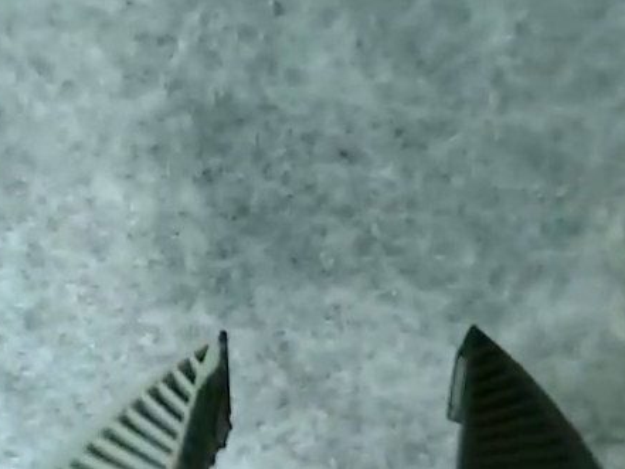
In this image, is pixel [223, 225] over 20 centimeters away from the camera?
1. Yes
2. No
2
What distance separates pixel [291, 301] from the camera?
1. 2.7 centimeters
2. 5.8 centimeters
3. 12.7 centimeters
3
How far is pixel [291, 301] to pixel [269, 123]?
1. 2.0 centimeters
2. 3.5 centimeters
2
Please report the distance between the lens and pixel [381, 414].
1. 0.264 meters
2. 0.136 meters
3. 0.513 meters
2
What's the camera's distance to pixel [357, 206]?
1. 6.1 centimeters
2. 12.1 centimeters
2
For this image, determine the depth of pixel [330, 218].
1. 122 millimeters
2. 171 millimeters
1
